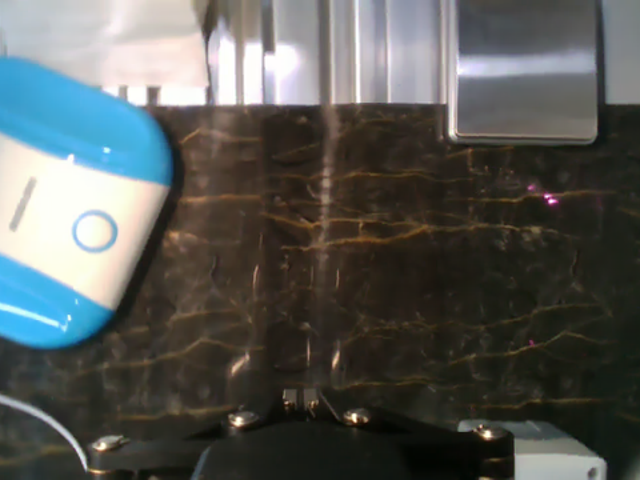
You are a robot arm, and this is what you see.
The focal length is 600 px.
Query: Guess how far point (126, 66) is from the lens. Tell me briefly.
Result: 40.5 centimeters, roughly.
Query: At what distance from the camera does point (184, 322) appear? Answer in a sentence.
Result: The depth is 41.3 centimeters.
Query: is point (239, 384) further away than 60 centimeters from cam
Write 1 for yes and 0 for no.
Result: 0
